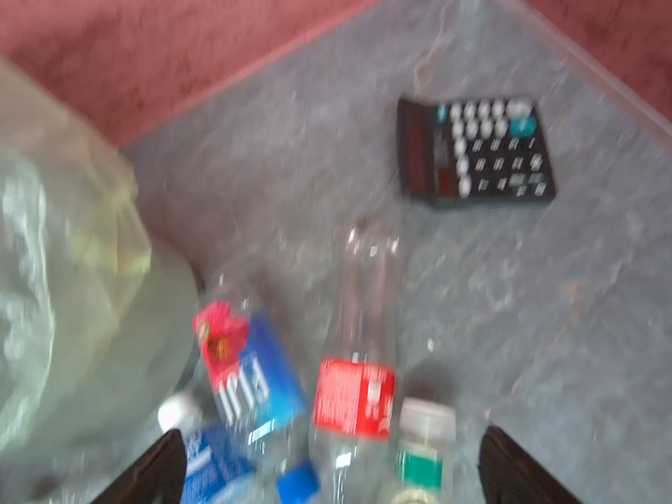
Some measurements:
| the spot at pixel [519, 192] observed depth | 31.5cm |
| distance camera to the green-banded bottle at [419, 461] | 22.9cm |
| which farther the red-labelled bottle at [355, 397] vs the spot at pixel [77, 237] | The red-labelled bottle at [355, 397] |
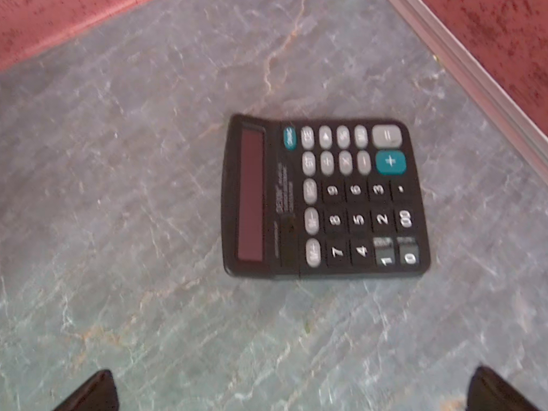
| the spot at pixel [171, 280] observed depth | 28.6cm |
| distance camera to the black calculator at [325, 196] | 26.3cm |
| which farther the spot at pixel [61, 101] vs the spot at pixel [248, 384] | The spot at pixel [61, 101] |
